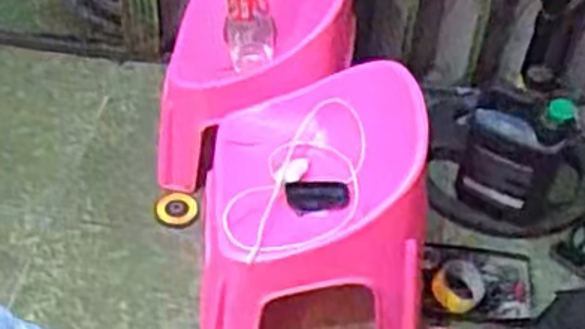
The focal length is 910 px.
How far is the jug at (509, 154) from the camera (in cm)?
173.9
